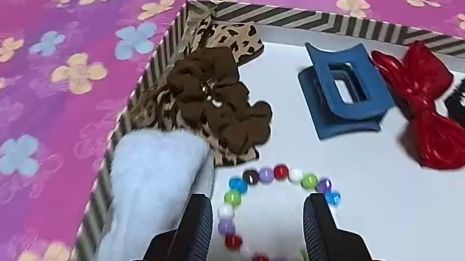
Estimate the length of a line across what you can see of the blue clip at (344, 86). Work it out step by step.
Actual span ≈ 5.9 cm
Endpoints: (303, 93), (384, 81)
Span in the image = sqrt((384 - 303)^2 + (93 - 81)^2) = 82 px
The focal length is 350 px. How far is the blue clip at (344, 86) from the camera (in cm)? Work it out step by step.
Depth = focal length * actual span / span in the image = 350 * 5.9 / 82 = 25.2 cm
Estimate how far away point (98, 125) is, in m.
0.233
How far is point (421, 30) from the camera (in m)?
0.260
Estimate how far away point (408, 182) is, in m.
0.211
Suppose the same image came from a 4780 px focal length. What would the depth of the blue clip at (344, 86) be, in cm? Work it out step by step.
Depth = focal length * actual span / span in the image = 4780 * 5.9 / 82 = 343.9 cm
